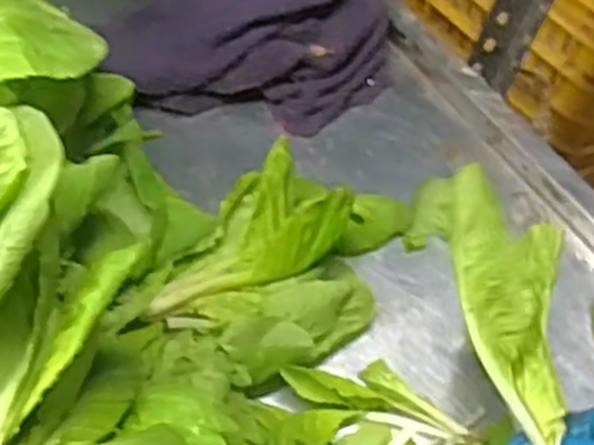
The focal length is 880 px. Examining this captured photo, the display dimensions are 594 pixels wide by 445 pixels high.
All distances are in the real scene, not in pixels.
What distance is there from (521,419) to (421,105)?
297 millimetres

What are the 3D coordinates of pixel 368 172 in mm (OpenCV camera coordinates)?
(49, -34, 620)

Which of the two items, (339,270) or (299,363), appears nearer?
(299,363)

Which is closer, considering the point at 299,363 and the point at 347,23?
the point at 299,363

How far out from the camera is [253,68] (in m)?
0.63

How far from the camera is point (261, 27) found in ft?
2.04

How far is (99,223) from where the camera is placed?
0.44 metres

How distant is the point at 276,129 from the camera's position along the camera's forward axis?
638mm

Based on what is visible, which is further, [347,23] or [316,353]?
[347,23]

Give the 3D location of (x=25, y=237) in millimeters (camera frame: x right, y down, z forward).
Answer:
(-101, 6, 327)

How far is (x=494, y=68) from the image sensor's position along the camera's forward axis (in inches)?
26.34

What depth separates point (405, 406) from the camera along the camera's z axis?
0.50 m

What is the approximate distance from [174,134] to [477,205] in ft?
0.87

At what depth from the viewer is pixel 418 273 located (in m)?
0.57

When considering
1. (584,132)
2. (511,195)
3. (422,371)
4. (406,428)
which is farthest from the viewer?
(584,132)

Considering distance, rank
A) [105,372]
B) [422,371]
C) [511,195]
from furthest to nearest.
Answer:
1. [511,195]
2. [422,371]
3. [105,372]

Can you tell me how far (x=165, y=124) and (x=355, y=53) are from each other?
14.5cm

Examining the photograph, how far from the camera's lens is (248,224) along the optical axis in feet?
1.72

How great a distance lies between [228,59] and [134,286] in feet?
0.70

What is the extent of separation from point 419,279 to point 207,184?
157 millimetres

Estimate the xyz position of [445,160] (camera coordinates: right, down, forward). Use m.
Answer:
(0.104, -0.043, 0.628)

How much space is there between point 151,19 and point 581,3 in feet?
1.20

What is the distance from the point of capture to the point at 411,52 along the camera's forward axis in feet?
2.23
